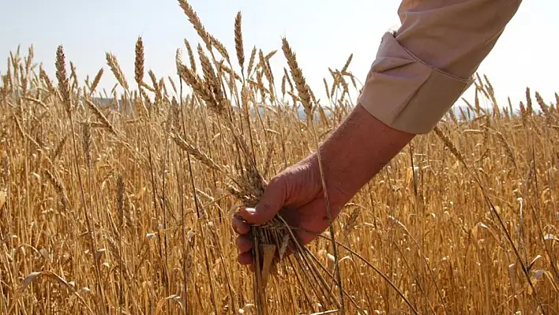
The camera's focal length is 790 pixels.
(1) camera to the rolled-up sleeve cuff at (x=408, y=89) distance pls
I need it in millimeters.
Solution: 1055 mm
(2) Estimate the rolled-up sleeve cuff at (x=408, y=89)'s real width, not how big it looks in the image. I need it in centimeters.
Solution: 12.0 cm
